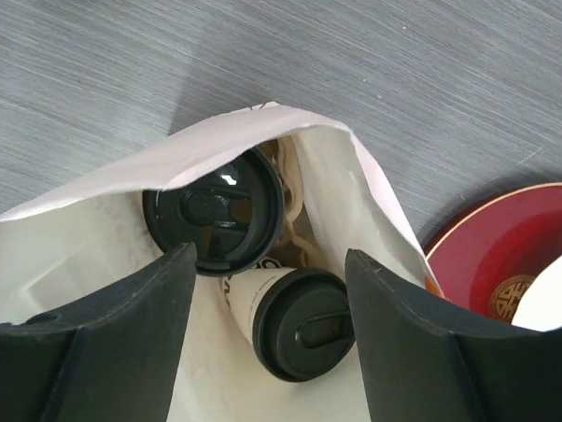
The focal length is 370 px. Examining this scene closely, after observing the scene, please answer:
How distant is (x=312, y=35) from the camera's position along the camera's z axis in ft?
1.11

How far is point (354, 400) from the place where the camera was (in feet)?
0.85

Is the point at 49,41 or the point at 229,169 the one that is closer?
the point at 229,169

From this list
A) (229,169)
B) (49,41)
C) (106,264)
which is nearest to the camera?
(106,264)

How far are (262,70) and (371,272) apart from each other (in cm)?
27.7

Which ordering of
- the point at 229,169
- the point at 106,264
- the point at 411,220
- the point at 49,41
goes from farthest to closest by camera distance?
the point at 411,220 → the point at 49,41 → the point at 229,169 → the point at 106,264

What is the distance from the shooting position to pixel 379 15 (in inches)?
13.23

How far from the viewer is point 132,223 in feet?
0.65

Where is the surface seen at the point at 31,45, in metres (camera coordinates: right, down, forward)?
(-0.223, -0.148, 0.321)

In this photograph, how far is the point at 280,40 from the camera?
33.6cm

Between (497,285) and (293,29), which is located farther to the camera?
(497,285)

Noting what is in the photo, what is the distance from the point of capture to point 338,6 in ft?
1.09

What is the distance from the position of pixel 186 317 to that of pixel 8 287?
5.6 centimetres

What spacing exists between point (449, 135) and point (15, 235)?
377 millimetres

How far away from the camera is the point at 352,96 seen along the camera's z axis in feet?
1.17

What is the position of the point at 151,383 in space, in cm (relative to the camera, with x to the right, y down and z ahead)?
(-3.5, 4.7, 9.8)

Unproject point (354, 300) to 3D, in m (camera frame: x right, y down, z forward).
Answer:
(0.027, 0.032, 0.133)

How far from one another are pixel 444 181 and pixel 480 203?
0.142ft

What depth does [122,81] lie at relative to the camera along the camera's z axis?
336 millimetres

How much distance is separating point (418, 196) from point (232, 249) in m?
0.25

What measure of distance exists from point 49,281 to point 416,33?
0.36 metres

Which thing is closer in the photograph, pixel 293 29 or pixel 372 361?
pixel 372 361

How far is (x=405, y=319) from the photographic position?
81mm
